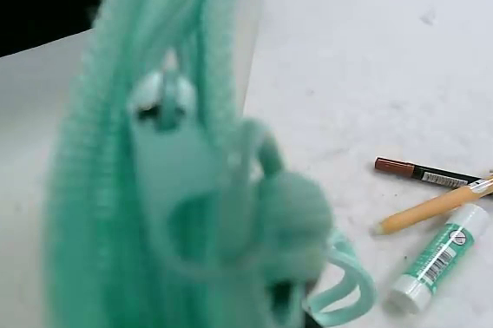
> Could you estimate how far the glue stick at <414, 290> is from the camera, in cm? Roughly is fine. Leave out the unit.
22
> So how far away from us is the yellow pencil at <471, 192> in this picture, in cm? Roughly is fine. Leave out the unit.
25
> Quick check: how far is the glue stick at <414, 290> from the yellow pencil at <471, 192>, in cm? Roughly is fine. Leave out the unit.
8
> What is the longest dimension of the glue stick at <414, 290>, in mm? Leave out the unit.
80
